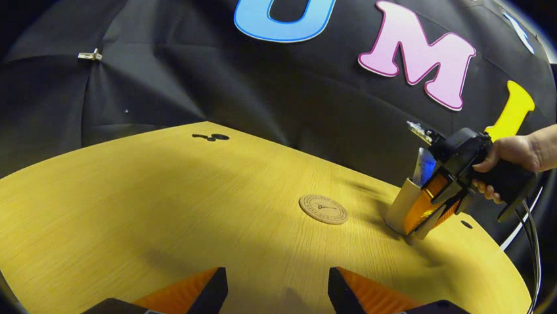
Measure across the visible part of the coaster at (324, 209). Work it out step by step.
Actual size: about 9.2 cm
Edges: (299, 198), (347, 219)
Apparent size = sqrt((347 - 299)^2 + (219 - 198)^2) = 52 px
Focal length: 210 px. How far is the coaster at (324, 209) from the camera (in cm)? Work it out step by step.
Depth = focal length * actual size / apparent size = 210 * 9.2 / 52 = 37.2 cm
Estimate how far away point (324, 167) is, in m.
0.59
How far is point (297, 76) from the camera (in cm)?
52.9
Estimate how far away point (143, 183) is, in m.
0.25
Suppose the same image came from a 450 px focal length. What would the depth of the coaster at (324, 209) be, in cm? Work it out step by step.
Depth = focal length * actual size / apparent size = 450 * 9.2 / 52 = 79.6 cm
